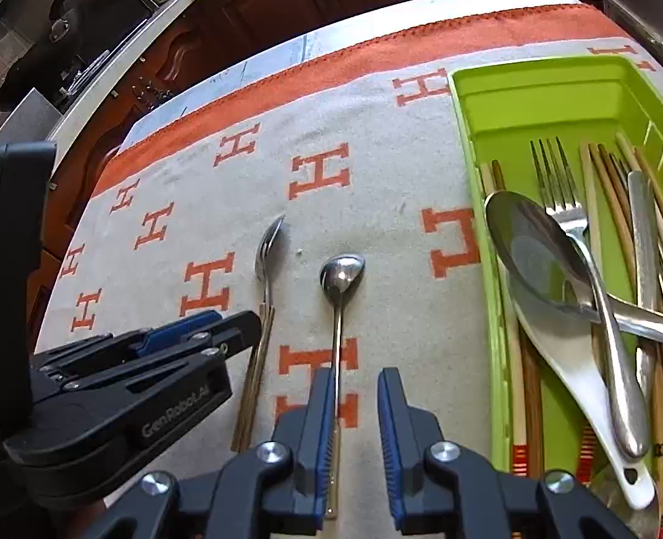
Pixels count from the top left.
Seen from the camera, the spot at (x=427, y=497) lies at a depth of 6.9 cm.
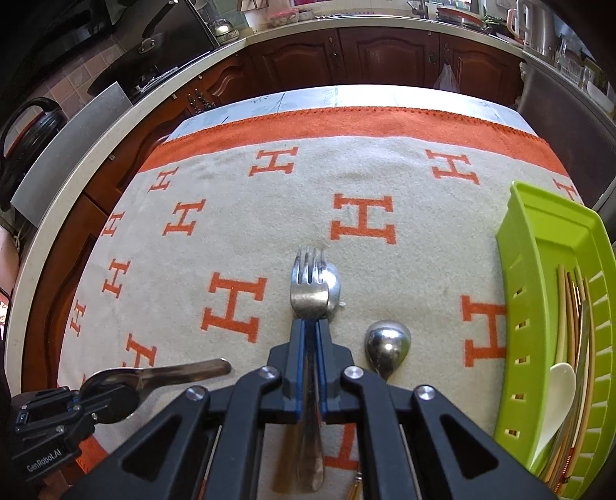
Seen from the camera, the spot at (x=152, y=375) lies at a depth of 12.0 cm.
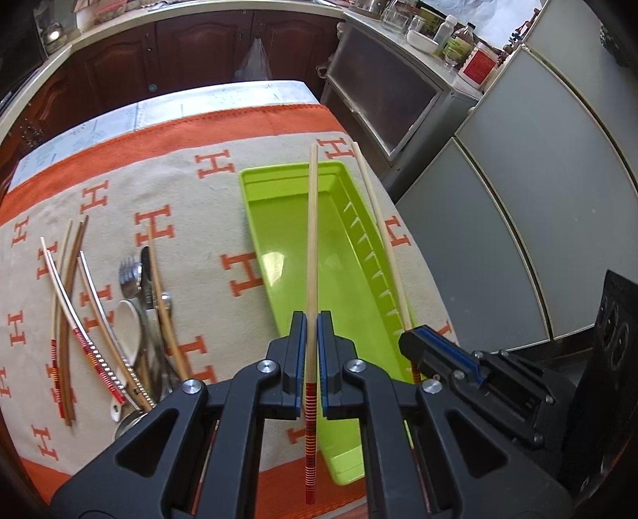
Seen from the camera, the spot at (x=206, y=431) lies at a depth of 6.0 cm.
